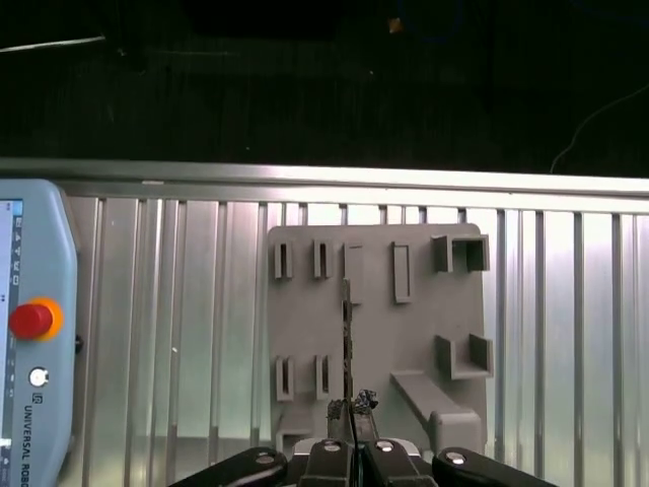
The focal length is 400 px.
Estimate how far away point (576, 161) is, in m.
1.22
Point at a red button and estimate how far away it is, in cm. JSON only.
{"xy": [30, 320], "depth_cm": 32.5}
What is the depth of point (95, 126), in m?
1.17
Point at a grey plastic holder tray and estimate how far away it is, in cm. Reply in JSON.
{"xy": [422, 354], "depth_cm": 38.4}
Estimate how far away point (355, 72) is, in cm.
121.0
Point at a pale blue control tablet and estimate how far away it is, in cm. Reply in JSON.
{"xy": [37, 242], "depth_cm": 34.8}
